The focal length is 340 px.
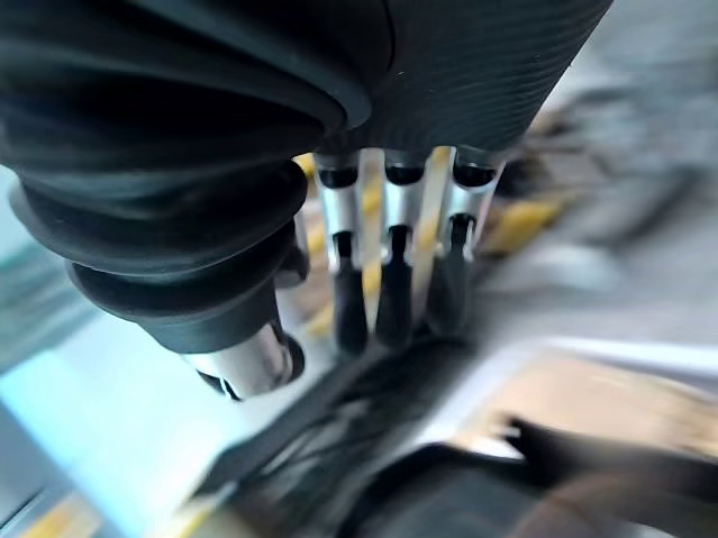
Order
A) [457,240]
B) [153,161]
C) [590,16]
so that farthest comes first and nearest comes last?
[457,240]
[590,16]
[153,161]

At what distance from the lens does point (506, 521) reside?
0.471 ft

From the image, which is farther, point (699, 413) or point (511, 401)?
point (511, 401)

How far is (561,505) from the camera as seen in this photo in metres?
0.14

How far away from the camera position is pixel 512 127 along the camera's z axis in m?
0.08

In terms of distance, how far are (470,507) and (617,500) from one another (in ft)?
0.20

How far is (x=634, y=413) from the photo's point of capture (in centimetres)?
15.3

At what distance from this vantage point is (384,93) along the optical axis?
67 mm

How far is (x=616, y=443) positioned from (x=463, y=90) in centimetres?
16.2

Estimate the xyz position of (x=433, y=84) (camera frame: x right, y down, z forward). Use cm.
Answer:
(1.4, -3.5, 6.7)

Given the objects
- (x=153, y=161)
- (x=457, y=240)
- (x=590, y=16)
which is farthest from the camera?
(x=457, y=240)

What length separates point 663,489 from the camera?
0.12 m

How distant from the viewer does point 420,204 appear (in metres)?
0.12

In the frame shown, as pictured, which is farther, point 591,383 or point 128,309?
point 591,383

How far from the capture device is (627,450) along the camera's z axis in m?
0.14

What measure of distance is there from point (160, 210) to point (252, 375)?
5.1 centimetres

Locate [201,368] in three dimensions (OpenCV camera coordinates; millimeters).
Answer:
(-37, 23, 77)

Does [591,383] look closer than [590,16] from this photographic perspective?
No

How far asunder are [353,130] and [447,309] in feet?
0.24

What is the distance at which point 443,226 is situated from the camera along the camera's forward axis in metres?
0.12

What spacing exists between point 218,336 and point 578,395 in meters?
0.18

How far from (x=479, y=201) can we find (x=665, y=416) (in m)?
0.13

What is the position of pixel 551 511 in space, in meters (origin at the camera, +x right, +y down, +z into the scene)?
(0.079, 0.099, 0.136)
